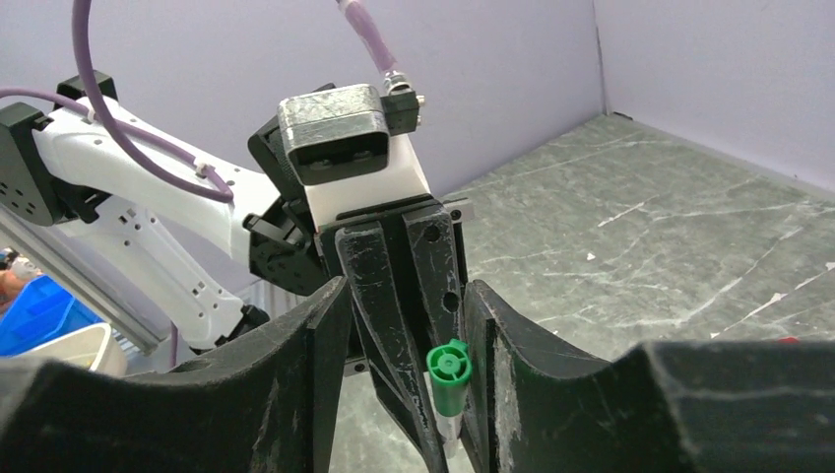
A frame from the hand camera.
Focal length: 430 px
Query: Is the green cap seen at <447, 360> less than 70 mm from the gripper's fingertips? Reply YES or NO.
Result: YES.
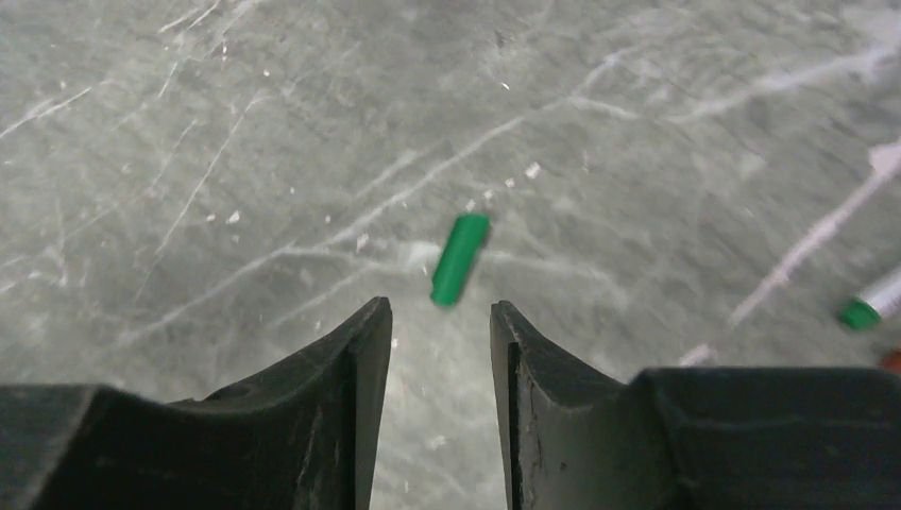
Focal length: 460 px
Query: Is the green cap seen at <859, 316> less than 230 mm from the gripper's fingertips? Reply YES or NO.
Result: YES.
